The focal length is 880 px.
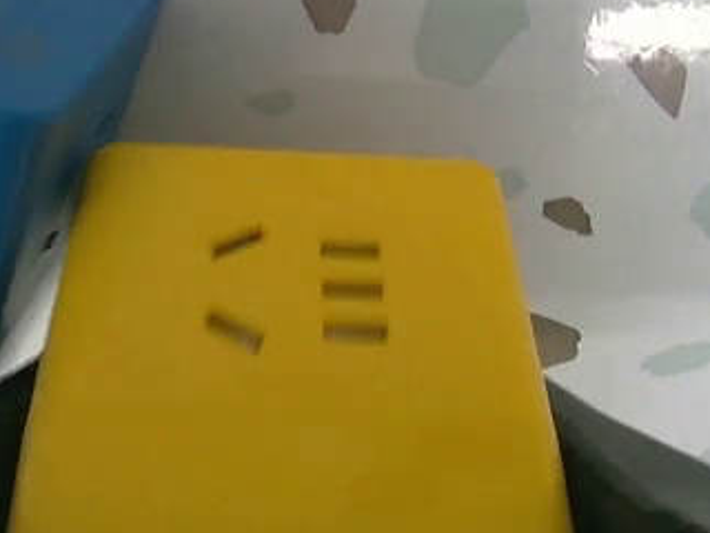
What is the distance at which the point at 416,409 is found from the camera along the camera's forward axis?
99 mm

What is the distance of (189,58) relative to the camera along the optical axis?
0.15 metres

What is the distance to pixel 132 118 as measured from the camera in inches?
6.04

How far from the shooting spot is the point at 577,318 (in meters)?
0.17

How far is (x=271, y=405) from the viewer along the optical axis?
0.318ft

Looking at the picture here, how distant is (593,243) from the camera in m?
0.16

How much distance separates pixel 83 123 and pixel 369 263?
1.60 inches

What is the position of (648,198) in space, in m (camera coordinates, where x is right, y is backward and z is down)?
(0.051, -0.156, -0.012)

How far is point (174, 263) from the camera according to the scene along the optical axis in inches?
4.28

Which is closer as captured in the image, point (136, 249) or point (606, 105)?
point (136, 249)

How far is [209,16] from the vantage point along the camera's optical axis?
0.14 meters

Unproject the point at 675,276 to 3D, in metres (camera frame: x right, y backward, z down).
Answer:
(0.058, -0.165, 0.002)

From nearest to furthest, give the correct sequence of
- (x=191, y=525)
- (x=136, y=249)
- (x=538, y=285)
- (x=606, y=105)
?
(x=191, y=525) → (x=136, y=249) → (x=606, y=105) → (x=538, y=285)

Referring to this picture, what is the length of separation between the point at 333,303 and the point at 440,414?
0.02m

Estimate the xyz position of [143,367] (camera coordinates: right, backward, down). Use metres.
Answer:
(-0.024, -0.098, 0.012)

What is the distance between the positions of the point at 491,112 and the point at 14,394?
8.8 centimetres

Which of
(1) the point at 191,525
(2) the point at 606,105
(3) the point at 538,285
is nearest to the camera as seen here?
(1) the point at 191,525

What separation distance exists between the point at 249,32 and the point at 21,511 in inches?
3.43

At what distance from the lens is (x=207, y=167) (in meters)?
0.12

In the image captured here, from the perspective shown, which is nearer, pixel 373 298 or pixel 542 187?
pixel 373 298

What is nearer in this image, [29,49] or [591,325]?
[29,49]

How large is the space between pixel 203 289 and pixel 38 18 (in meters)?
0.04

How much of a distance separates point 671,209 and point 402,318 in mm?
72
